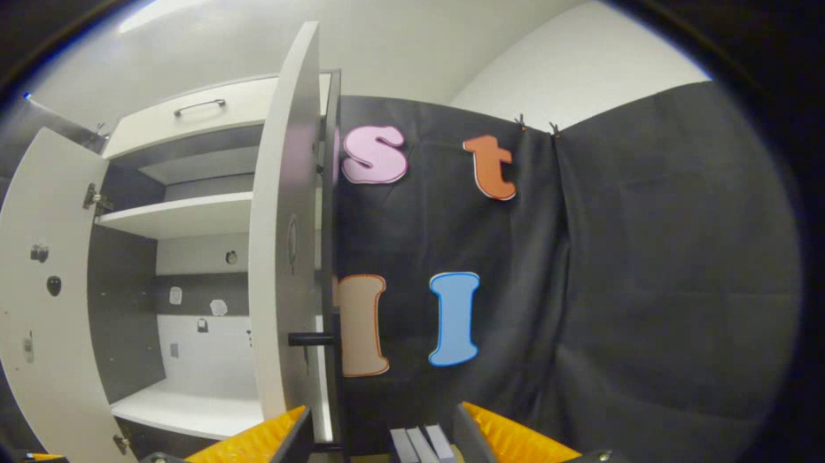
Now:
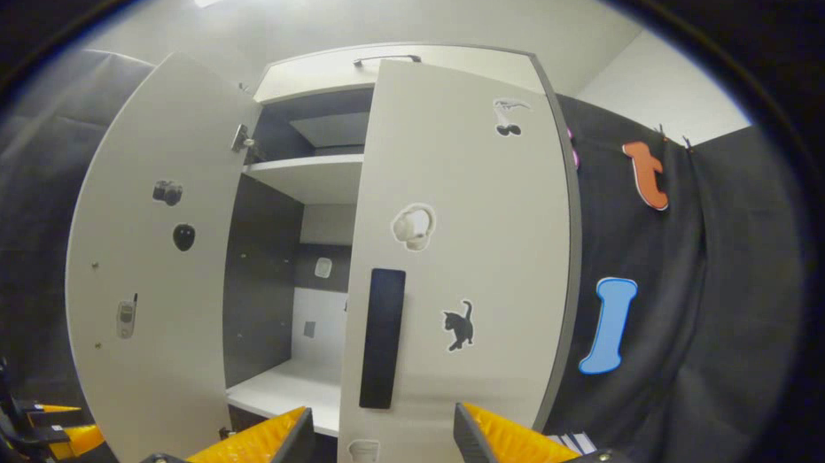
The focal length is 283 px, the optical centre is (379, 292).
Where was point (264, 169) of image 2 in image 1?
[116, 218]
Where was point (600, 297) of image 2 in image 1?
[435, 293]
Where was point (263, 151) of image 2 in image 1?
[111, 202]
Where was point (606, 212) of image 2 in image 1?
[437, 210]
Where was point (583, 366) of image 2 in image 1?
[433, 359]
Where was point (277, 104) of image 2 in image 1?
[121, 157]
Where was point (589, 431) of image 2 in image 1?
hidden
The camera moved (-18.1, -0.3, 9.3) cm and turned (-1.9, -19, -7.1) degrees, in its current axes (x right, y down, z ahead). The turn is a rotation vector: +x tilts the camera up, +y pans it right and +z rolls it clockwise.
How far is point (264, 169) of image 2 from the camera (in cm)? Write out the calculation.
In image 1: (116, 218)
Lens distortion: too large to triangulate
Depth by eye ≈ 40.7 cm
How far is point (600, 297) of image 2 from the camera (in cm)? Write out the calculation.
In image 1: (435, 293)
Lens distortion: too large to triangulate
Depth by eye ≈ 58.5 cm
